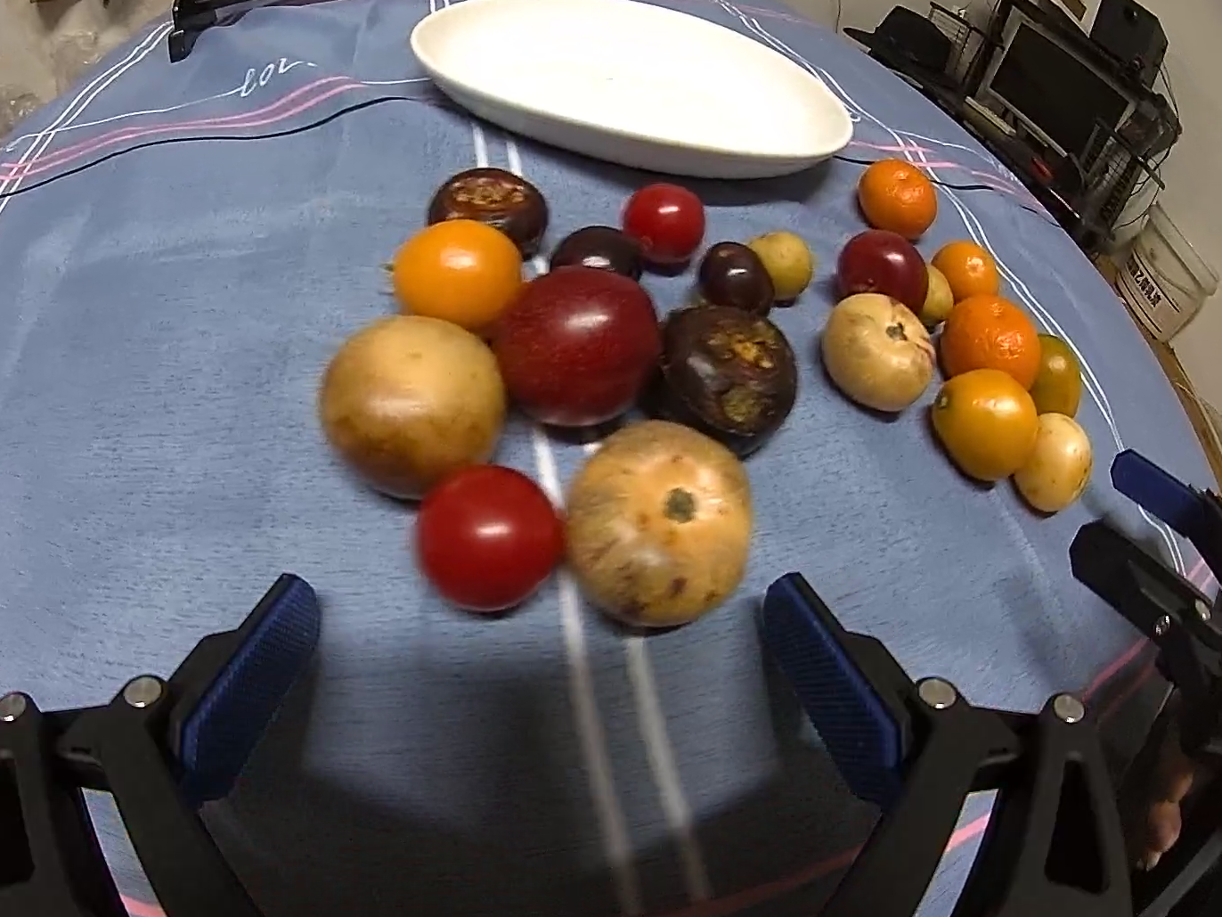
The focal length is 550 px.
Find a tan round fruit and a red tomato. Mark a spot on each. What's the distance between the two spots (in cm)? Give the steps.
Tan round fruit: at (658, 523), depth: about 10.4 cm
Red tomato: at (489, 536), depth: about 10.1 cm
Difference across the image: about 3.3 cm
Depth difference = 10.4 - 10.1 = 0.3 cm
Distance = sqrt(difference across the image^2 + depth difference^2) = sqrt(3.3^2 + 0.3^2) = 3.3 cm
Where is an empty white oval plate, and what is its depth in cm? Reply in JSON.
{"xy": [627, 77], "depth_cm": 28.7}
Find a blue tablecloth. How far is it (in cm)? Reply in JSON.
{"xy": [93, 389], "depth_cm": 13.7}
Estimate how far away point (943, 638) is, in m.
0.11
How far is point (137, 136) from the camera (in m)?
0.22
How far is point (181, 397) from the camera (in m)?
0.14
